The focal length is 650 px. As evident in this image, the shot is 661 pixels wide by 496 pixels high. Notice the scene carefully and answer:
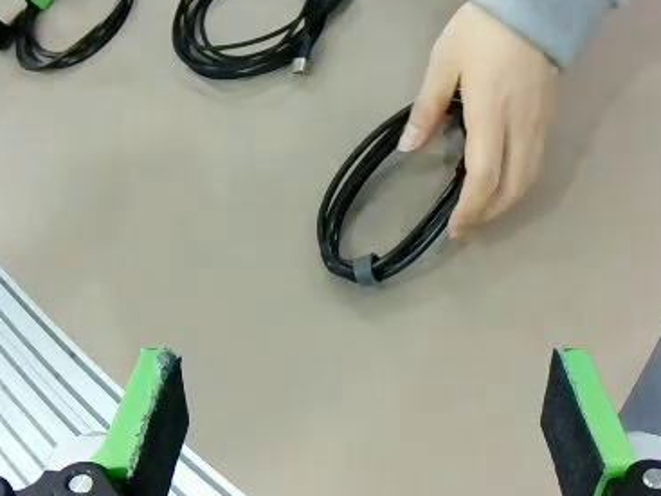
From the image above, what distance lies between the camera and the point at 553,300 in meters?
0.425

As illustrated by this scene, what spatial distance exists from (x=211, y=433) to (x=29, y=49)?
46.4cm

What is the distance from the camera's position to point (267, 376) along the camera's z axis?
1.506 feet

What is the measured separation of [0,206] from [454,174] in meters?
0.429

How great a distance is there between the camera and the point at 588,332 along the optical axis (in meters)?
0.411

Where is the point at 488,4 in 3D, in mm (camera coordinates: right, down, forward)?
(101, -154, 389)

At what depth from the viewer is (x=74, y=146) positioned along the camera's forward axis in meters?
0.582

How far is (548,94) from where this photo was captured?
0.407 meters

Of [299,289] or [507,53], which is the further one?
[299,289]

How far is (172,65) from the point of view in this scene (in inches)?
23.00

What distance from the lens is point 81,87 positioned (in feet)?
1.994

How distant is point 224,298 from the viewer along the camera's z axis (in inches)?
19.22

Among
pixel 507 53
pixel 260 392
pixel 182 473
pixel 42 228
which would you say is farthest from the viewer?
pixel 182 473

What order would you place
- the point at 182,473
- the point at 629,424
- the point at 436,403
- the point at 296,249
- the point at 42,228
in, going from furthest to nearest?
the point at 629,424
the point at 182,473
the point at 42,228
the point at 296,249
the point at 436,403

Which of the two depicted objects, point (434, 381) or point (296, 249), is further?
point (296, 249)

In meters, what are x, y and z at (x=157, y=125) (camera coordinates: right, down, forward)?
(-0.154, -0.107, 0.564)

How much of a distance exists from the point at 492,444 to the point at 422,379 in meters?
0.064

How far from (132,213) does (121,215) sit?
0.035ft

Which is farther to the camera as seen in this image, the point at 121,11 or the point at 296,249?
the point at 121,11

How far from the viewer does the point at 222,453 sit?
1.471 ft

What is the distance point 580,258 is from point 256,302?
0.233m

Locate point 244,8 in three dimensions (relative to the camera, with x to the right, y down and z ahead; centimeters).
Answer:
(-8.2, -22.4, 58.6)

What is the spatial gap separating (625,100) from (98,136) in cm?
45.8
